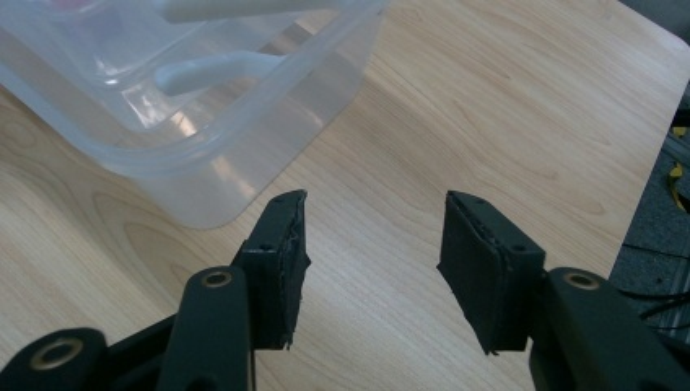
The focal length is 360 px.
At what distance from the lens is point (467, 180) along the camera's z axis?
0.848 feet

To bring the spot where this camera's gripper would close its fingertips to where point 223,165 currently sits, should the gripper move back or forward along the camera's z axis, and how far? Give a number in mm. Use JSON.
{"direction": "forward", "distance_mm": 56}

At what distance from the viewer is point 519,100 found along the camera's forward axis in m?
0.29

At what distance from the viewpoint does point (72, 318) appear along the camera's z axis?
19.0 cm

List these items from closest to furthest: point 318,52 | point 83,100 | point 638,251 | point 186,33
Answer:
point 318,52, point 83,100, point 186,33, point 638,251

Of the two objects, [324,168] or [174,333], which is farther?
[324,168]

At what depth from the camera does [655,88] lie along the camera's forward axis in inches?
12.71

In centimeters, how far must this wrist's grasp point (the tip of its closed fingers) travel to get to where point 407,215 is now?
13.3

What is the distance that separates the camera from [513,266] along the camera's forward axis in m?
0.07

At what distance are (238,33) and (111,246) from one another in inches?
7.22

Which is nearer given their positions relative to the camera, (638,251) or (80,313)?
(80,313)

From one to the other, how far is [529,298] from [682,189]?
143.0 centimetres

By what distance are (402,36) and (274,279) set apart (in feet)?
0.93

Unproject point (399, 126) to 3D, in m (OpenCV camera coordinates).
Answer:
(0.042, -0.052, 0.268)

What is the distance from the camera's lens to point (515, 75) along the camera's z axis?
1.000 feet

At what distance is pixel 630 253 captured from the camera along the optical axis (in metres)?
0.98

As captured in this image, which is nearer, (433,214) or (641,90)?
(433,214)

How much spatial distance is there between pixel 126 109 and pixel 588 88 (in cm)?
37.4

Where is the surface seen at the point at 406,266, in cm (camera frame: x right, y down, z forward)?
(4.0, 4.6, 22.8)

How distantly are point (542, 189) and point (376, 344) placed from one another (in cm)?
16.9

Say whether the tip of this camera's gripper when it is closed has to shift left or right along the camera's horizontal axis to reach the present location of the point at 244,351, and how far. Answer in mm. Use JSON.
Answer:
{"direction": "left", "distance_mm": 24}

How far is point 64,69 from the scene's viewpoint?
24.5 centimetres

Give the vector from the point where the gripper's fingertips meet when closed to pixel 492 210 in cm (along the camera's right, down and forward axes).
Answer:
(2.8, -0.3, -2.4)

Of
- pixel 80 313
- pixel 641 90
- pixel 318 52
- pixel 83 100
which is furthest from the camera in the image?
pixel 641 90

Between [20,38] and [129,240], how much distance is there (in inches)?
6.92

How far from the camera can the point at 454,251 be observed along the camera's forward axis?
9.4cm

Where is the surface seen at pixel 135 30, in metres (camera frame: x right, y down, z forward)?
(-0.158, -0.125, 0.266)
